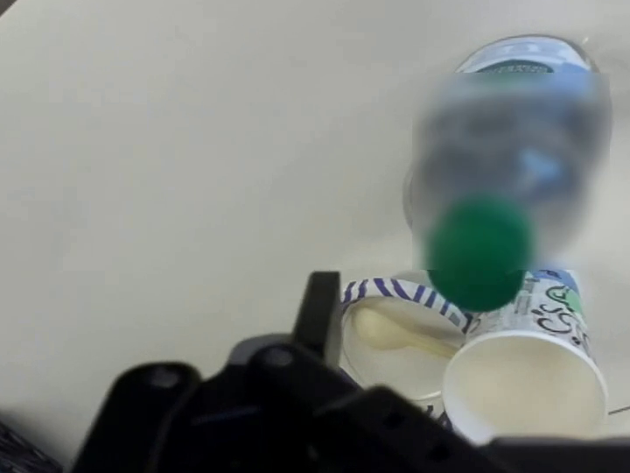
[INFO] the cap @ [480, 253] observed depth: 17cm
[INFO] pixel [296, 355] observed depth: 12cm
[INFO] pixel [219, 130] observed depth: 44cm
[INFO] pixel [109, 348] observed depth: 58cm
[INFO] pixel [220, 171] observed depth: 46cm
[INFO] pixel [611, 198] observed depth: 38cm
